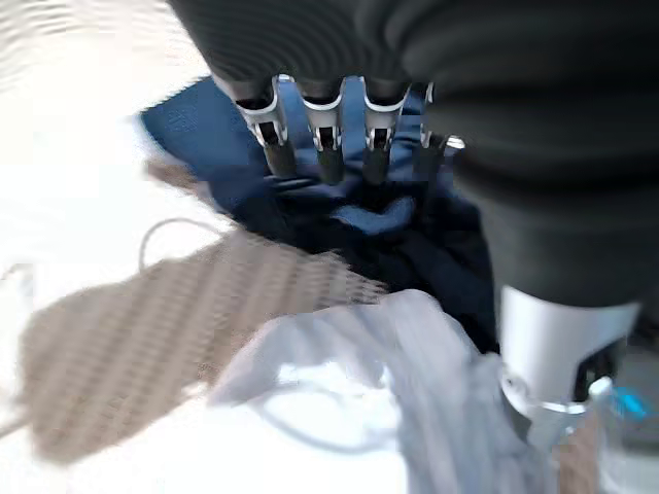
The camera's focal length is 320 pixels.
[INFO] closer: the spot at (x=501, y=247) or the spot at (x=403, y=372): the spot at (x=501, y=247)
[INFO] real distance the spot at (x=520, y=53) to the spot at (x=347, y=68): 3.8cm
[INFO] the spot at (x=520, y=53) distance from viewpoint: 4.5cm
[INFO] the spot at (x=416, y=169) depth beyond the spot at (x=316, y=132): 4.5cm
